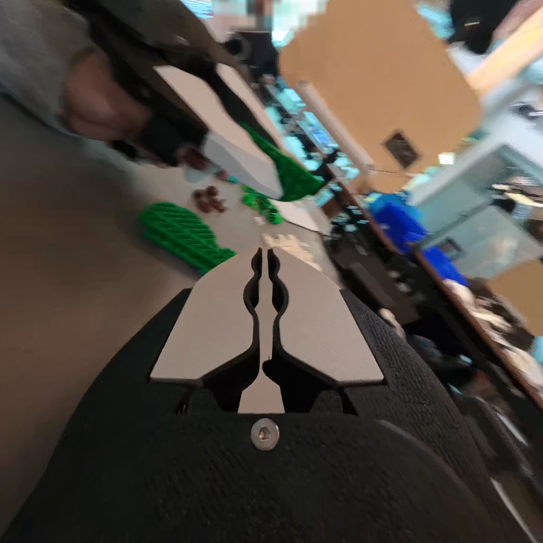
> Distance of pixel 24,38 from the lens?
13.4 centimeters
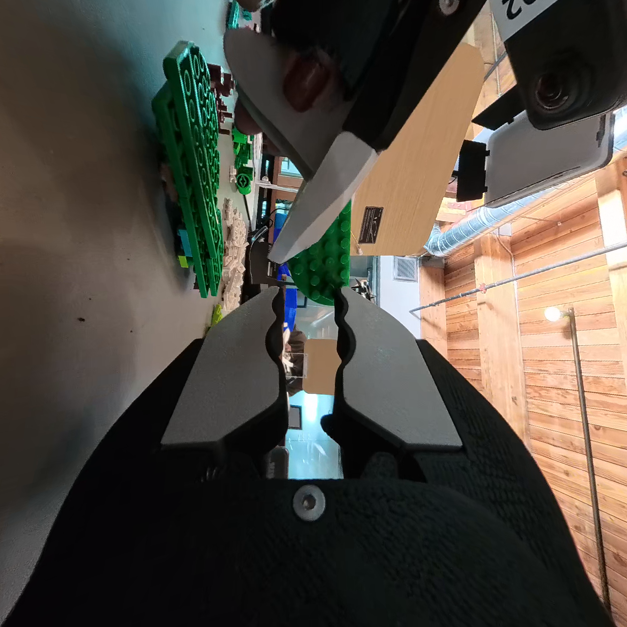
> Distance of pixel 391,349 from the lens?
9.1 centimeters
